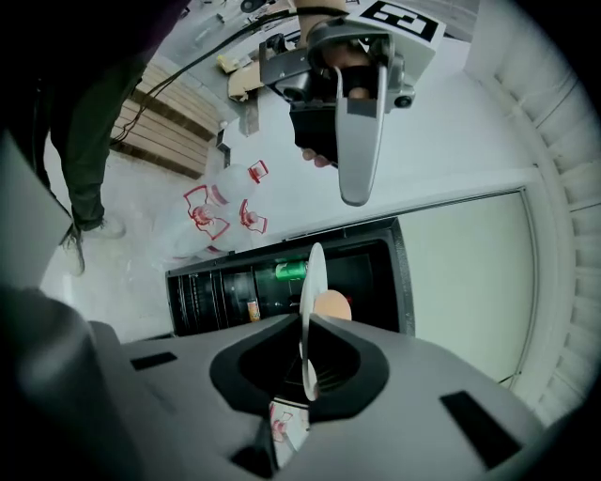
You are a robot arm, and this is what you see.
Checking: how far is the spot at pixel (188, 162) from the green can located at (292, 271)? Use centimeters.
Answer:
~116.1 centimeters
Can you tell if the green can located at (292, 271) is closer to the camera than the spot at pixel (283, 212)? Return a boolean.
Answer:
true
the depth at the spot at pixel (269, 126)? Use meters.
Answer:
Roughly 1.088 meters.
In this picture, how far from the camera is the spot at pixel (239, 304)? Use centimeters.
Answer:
Estimated at 76.6 centimeters.
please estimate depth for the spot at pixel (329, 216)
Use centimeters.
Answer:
84.2 centimeters, roughly.
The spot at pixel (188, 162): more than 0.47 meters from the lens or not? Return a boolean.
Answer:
true
